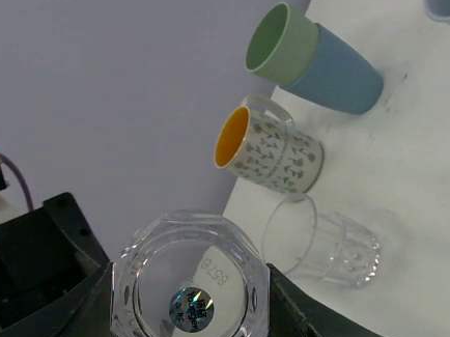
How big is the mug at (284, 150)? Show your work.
True size ≈ 14.0 cm
Edge pixels: (224, 125), (321, 166)
Size in the image = sqrt((321 - 224)^2 + (166 - 125)^2) = 105 px
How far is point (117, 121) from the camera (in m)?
0.702
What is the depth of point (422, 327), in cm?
33.4
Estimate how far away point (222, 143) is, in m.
0.555
